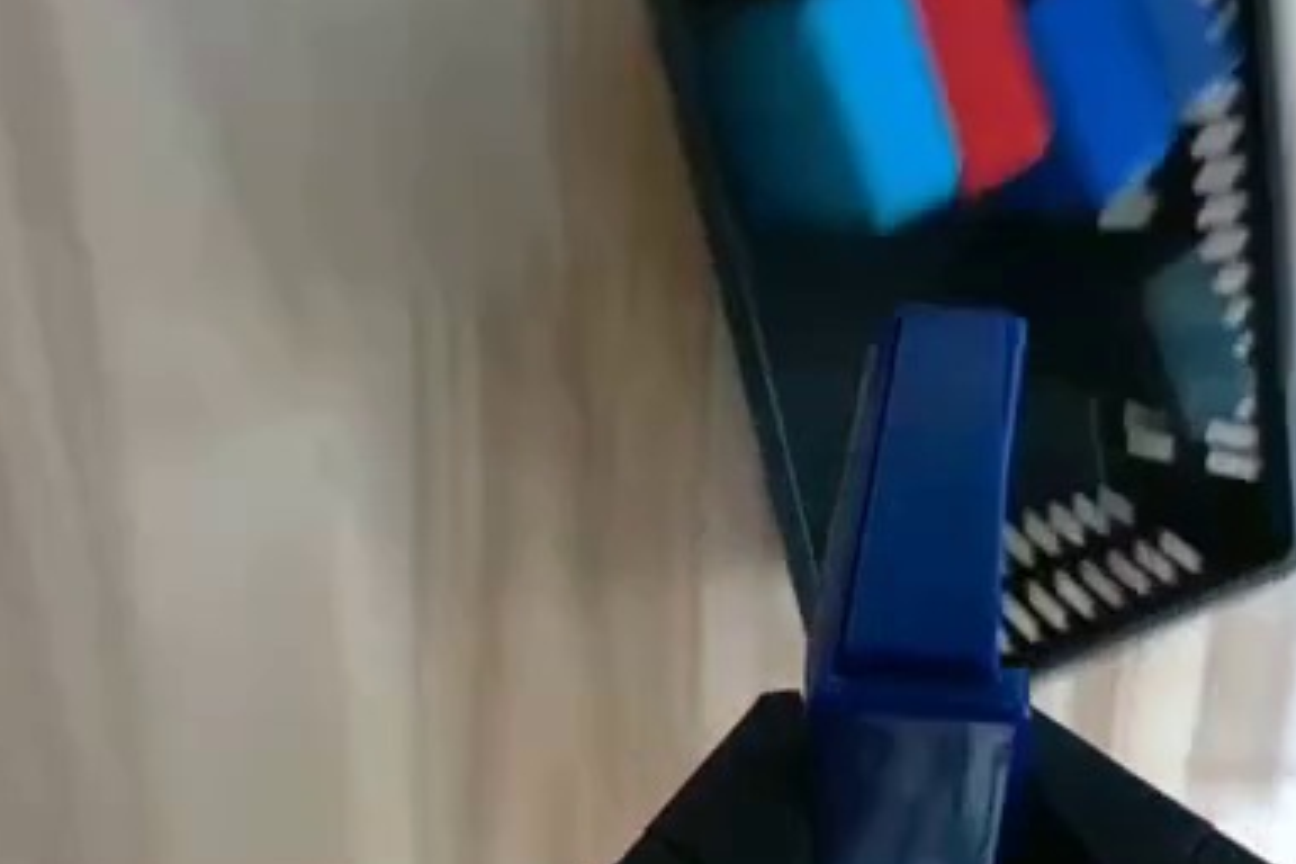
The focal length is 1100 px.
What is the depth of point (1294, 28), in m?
0.26
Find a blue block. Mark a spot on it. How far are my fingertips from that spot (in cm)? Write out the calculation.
Where the fingertips would meet: at (915, 733), depth ≈ 10.9 cm
Blue block: at (916, 703), depth ≈ 8.3 cm
Forward = object depth - fingertip depth = 8.3 - 10.9 = -2.6 cm
Right of the fingertips ≈ -0.2 cm
Down from the fingertips ≈ -0.7 cm
Distance = √(forward² + right² + down²) = √((-2.6)² + (-0.2)² + (-0.7)²) = 2.7 cm
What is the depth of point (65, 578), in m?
0.20
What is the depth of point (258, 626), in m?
0.22
